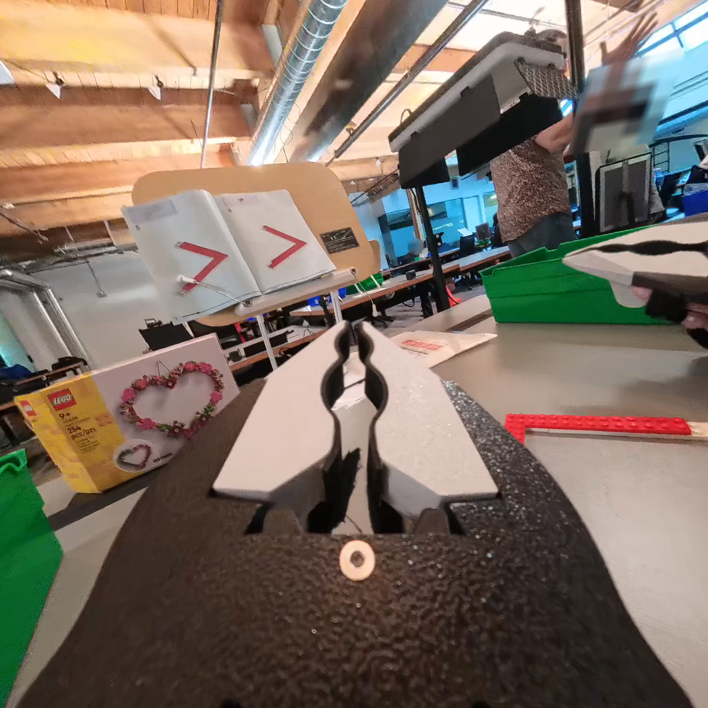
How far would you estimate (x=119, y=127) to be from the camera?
3423mm

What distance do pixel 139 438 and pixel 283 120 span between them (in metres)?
3.903

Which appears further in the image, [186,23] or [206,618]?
[186,23]

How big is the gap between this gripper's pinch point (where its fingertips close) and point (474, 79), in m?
0.577

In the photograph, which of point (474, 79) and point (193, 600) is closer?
point (193, 600)

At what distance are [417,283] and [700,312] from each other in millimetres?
1921

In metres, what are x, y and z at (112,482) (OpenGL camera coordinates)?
(-0.301, -0.160, -0.369)

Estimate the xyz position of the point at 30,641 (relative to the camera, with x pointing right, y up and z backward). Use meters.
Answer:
(-0.215, -0.191, -0.197)

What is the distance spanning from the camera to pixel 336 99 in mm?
3138

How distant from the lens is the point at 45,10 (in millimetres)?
2219

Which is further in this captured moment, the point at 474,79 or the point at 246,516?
the point at 474,79

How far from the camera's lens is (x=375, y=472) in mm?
75

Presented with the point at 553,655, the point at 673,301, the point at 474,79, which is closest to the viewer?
the point at 553,655

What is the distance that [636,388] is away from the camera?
0.878 ft

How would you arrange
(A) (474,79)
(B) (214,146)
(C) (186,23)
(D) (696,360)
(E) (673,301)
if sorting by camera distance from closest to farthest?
(E) (673,301) → (D) (696,360) → (A) (474,79) → (C) (186,23) → (B) (214,146)

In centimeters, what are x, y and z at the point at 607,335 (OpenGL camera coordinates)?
(33.0, 2.4, -38.6)

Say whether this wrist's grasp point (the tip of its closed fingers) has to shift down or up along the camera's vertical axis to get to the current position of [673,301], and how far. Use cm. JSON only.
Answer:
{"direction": "up", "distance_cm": 2.7}

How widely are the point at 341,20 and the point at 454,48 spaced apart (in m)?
2.717

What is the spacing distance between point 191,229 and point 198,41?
12.189 feet

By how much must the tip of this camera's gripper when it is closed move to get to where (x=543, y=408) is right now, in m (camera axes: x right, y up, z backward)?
(0.177, -0.066, -0.126)

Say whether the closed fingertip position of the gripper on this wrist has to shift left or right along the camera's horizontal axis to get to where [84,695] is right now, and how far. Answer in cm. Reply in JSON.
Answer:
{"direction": "left", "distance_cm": 3.4}

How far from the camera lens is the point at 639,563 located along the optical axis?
14.3 cm

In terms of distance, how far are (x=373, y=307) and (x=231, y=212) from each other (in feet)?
5.419

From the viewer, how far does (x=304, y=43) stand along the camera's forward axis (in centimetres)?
228.7

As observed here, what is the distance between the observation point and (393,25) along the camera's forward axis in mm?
2234

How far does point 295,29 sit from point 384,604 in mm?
3350

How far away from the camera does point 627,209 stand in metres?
1.494
